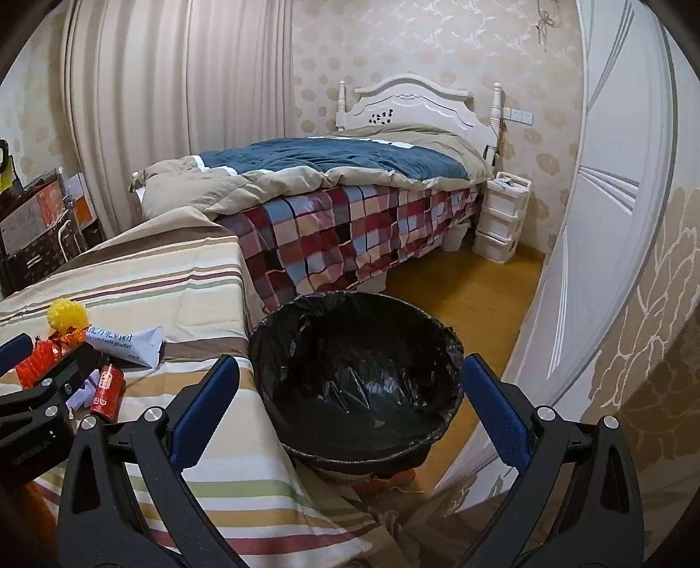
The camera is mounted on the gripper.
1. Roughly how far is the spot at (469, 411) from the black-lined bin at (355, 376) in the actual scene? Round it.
Approximately 63 centimetres.
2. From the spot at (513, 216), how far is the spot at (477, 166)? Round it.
That's roughly 39 centimetres.
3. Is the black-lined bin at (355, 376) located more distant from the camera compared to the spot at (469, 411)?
Nope.
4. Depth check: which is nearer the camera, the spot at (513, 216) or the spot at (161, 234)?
The spot at (161, 234), I think.
